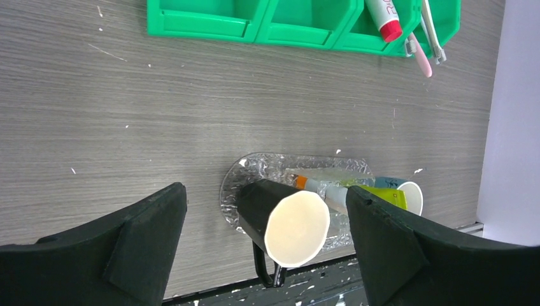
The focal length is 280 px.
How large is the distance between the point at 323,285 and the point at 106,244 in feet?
1.556

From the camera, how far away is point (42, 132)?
0.884 feet

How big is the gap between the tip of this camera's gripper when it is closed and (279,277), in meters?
0.190

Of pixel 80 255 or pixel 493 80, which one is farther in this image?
pixel 493 80

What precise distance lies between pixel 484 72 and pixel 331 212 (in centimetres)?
61.4

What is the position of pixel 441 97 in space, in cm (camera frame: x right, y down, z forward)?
(37.2, -12.3, 59.0)

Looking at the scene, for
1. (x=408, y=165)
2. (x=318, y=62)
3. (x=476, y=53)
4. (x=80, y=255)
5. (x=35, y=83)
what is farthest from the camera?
(x=476, y=53)

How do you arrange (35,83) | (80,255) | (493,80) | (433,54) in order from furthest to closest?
(493,80) > (433,54) > (35,83) > (80,255)

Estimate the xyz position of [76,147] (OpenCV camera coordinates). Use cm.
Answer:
(-20.2, -0.8, 28.5)

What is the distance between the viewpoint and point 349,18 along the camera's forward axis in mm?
352

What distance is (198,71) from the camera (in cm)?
33.6

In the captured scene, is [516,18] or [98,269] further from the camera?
[516,18]

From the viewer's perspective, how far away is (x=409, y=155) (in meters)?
0.560

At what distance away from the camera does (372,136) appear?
0.500 meters

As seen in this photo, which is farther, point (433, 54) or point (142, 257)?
point (433, 54)

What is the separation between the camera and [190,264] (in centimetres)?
35.9

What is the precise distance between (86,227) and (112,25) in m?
0.279

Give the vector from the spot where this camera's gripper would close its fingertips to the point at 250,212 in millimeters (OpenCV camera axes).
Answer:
(-19, 47, 159)

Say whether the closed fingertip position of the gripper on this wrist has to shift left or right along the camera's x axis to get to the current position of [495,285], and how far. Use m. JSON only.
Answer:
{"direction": "right", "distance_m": 0.047}

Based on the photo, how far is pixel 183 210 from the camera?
0.145 metres

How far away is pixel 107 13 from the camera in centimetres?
28.4

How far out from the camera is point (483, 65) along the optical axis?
0.662m

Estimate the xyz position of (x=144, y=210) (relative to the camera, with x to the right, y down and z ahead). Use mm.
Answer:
(-46, 20, 101)

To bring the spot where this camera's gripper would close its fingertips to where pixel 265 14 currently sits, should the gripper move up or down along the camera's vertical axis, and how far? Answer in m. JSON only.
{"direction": "up", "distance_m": 0.174}

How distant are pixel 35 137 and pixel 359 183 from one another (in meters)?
0.369

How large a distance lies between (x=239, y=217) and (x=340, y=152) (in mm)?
215

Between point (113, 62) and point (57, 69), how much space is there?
51mm
